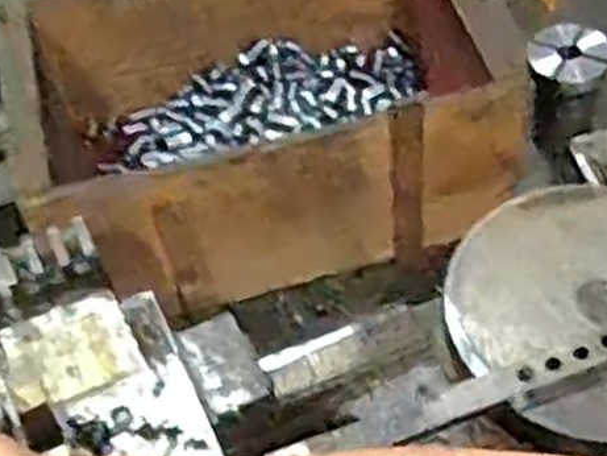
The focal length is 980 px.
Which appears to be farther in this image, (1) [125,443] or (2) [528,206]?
(2) [528,206]

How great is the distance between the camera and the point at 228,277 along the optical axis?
29.78 inches

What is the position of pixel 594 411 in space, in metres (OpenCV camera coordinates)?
(0.164, 0.104, 0.532)

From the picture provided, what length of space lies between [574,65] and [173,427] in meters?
0.48

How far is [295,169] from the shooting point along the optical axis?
0.70 m

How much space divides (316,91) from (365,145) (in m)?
0.18

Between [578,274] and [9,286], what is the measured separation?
13.56 inches

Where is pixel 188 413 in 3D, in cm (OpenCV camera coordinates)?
(-5.7, 9.4, 50.1)

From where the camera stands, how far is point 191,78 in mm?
899

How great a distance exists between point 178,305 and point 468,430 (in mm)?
269

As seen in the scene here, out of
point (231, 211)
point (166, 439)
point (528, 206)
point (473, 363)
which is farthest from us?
point (231, 211)

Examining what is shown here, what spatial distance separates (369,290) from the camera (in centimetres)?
78.8

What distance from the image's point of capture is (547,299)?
1.909 feet

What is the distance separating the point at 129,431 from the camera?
19.67 inches

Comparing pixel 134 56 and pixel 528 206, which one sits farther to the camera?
pixel 134 56

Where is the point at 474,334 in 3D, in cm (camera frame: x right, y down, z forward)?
(10.3, 6.3, 57.4)

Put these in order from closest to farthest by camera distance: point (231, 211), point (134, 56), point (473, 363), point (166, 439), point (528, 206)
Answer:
1. point (166, 439)
2. point (473, 363)
3. point (528, 206)
4. point (231, 211)
5. point (134, 56)

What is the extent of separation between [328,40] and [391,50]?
5.8 cm

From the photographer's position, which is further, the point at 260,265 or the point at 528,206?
the point at 260,265

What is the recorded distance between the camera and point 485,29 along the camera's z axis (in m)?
1.02

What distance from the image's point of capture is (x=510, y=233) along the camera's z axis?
624 millimetres

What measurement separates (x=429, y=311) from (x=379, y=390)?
0.204 ft

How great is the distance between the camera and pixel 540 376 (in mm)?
538
